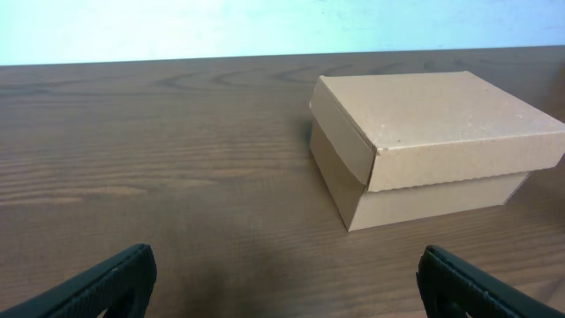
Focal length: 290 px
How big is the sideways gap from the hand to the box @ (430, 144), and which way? 11.2 centimetres to the right
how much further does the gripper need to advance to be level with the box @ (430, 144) 13.1 centimetres
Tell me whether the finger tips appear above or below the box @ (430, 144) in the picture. below
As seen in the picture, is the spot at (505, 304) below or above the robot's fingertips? below
